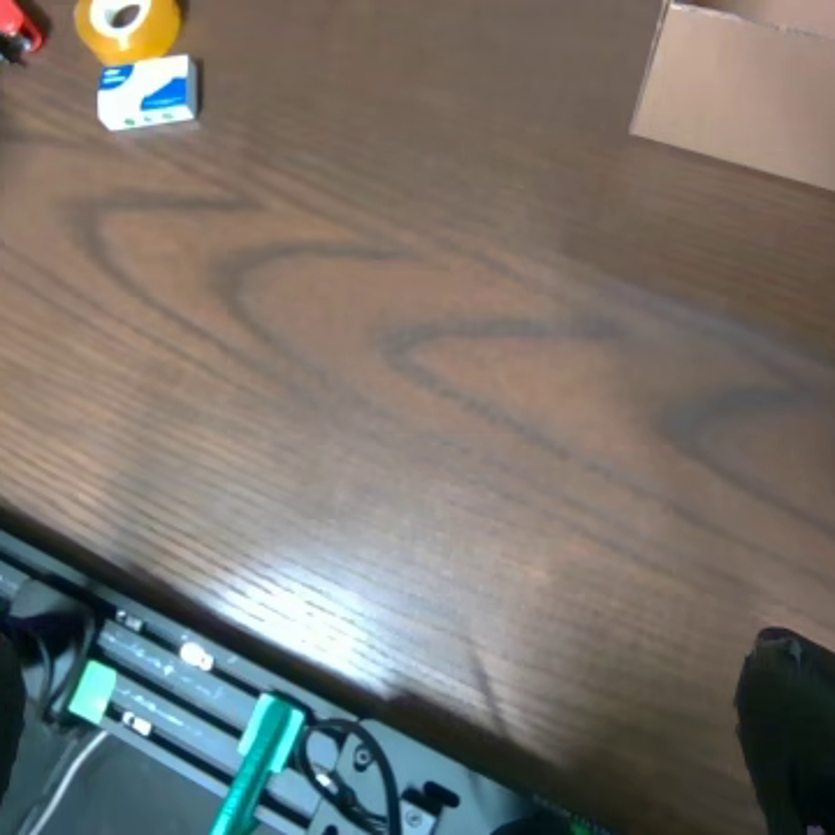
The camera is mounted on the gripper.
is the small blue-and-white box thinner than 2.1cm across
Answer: nope
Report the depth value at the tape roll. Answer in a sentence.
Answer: The camera depth at the tape roll is 41.3cm.
